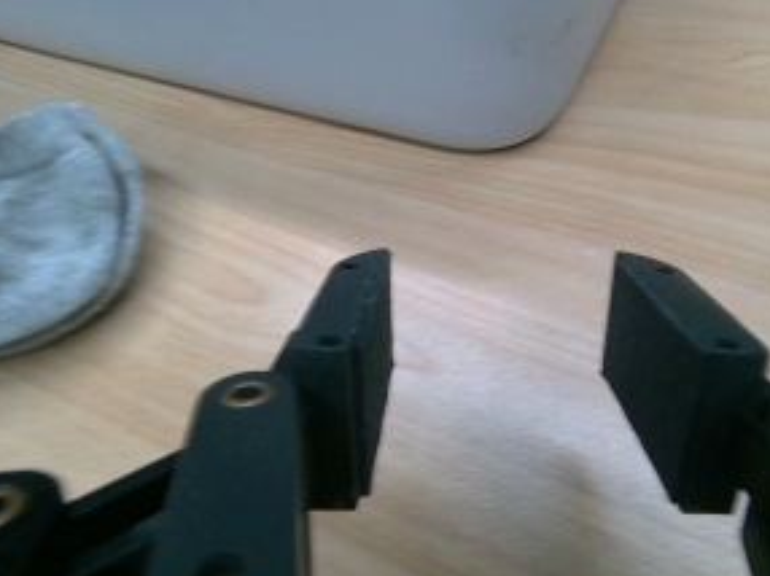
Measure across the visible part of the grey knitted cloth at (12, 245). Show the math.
True span ≈ 5.9 cm
Edges: (12, 119), (12, 351)
Span in pixels = 351 - 119 = 232 px
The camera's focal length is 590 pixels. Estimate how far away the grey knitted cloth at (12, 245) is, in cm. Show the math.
Distance = focal length · true span / span in pixels = 590 · 5.9 / 232 = 15.0 cm
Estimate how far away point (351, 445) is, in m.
0.073
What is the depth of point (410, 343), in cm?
14.2
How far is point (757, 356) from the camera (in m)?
0.070
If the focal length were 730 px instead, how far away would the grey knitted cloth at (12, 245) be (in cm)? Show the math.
Distance = focal length · true span / span in pixels = 730 · 5.9 / 232 = 18.6 cm
